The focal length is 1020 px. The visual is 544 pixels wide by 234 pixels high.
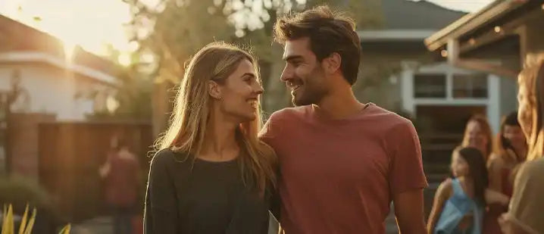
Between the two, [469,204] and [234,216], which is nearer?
[234,216]

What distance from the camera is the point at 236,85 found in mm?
3670

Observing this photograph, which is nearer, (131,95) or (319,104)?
(319,104)

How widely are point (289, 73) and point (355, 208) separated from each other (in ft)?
1.84

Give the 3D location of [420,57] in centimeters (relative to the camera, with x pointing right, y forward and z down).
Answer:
(259, 1777, -104)

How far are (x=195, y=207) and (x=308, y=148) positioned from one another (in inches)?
20.2

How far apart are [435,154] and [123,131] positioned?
706 centimetres

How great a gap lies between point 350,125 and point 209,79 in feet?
1.80

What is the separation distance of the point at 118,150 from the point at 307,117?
9.85 m

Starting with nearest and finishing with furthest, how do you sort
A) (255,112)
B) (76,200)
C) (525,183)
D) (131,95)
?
(525,183) → (255,112) → (76,200) → (131,95)

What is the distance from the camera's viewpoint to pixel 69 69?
91.8 feet

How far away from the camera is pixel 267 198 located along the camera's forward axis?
366 centimetres

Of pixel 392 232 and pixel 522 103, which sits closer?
pixel 522 103

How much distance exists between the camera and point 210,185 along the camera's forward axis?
352cm

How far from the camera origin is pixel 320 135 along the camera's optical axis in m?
3.77

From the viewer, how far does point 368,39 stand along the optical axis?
1652 cm

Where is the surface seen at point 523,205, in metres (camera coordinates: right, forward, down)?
(0.78, 3.17, 0.28)

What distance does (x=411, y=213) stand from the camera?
3.73 metres

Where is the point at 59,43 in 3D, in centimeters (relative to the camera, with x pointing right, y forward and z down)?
(-484, 2325, -167)

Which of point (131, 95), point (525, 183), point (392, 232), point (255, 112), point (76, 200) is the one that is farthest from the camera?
point (131, 95)

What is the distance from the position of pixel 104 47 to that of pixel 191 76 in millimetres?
18829

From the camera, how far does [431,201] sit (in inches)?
526

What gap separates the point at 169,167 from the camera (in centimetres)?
352
